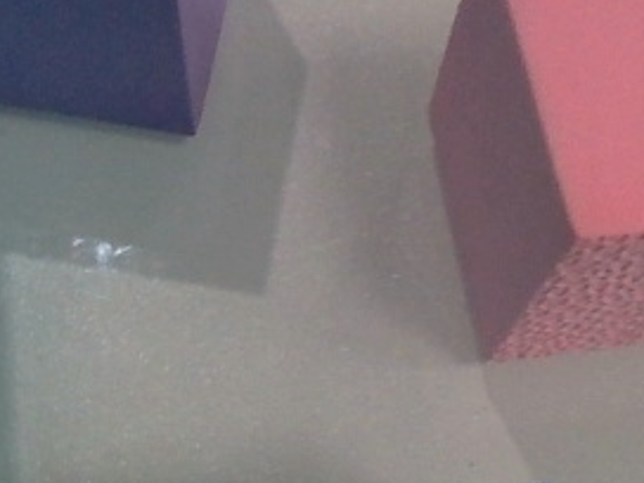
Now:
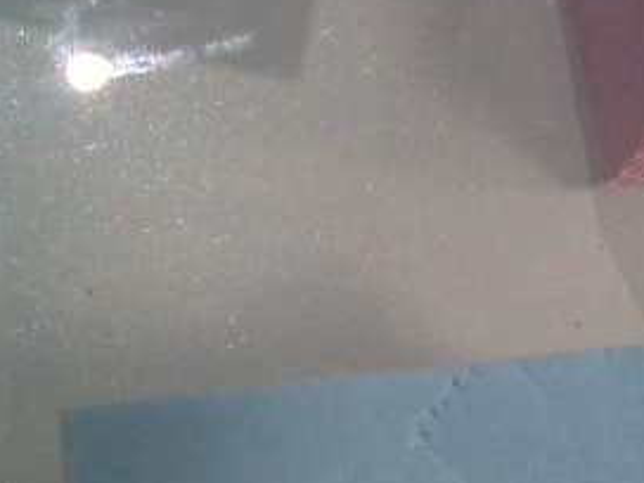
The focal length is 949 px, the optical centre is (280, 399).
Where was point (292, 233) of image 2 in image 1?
[263, 406]
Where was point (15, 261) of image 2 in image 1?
[65, 434]
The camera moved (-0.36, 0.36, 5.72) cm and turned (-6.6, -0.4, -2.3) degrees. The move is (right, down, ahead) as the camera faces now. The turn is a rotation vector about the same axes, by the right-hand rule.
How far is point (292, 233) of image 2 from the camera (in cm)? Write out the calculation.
Match in image 1: (263, 406)
Lens distortion: small
Corrected for the turn = (263, 406) rotated by (6.6, 0.4, 2.3) degrees = (271, 296)
Shift in y = 296 - 233 = 63 px
Pixels from centre = 296 - 399 = -103 px
Depth = (focal length * move down - pixels from centre * move ahead) / shift = (949 * 0.36 - (-103) * 5.72) / 63 = (341.64 - (-589.16)) / 63 = 930.8 / 63 = 14.8 cm
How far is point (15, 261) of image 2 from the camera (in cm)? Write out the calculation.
Match in image 1: (65, 434)
Lens distortion: small
Corrected for the turn = (65, 434) rotated by (6.6, 0.4, 2.3) degrees = (72, 316)
Shift in x = 72 - 15 = 57 px
Pixels from centre = 72 - 280 = -208 px
Depth = (focal length * move right - pixels from centre * move ahead) / shift = (949 * (-0.36) - (-208) * 5.72) / 57 = (-341.64 - (-1189.76)) / 57 = 848.12 / 57 = 14.9 cm
